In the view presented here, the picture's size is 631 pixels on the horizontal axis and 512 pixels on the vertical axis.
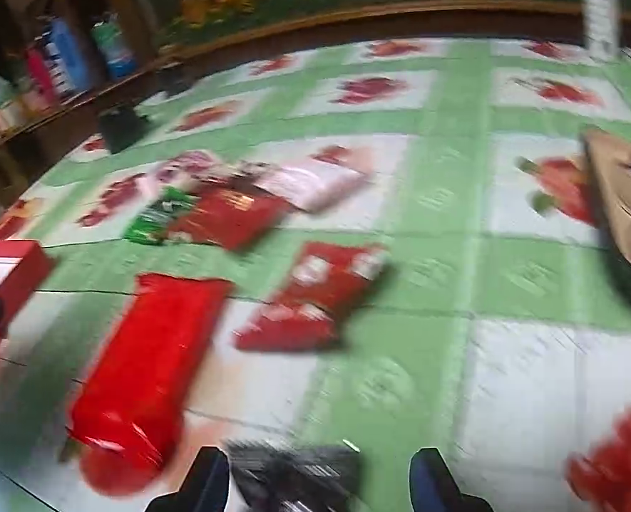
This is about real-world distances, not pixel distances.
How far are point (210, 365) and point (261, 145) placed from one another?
24.6 cm

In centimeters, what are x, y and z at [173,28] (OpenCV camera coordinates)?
(-51.0, -87.2, 141.8)

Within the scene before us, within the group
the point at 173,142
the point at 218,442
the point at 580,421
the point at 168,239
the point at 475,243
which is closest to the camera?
the point at 580,421

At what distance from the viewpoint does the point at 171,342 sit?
0.632ft

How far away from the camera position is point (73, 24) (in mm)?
1373

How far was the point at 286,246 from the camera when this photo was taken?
253 millimetres

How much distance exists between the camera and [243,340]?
19.3 cm

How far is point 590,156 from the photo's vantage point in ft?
0.681

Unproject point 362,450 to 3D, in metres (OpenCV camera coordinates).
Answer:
(0.017, 0.068, 0.144)

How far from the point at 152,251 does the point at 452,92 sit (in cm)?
31.0

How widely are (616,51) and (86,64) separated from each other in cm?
175.3

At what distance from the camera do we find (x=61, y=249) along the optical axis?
353mm

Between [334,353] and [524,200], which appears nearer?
[334,353]

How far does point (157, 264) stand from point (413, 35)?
117.0 cm

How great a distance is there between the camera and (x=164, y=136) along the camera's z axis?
1.694 ft

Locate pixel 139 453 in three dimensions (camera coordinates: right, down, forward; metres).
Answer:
(-0.072, 0.077, 0.154)

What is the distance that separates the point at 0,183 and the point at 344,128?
8.106 feet

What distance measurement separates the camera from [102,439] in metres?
0.158

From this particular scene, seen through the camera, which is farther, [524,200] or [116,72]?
[116,72]

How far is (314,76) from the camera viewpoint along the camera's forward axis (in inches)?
21.52

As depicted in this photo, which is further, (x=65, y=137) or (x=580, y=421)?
(x=65, y=137)

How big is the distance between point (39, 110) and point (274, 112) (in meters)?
1.915

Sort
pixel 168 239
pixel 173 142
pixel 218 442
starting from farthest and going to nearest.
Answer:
pixel 173 142 → pixel 168 239 → pixel 218 442
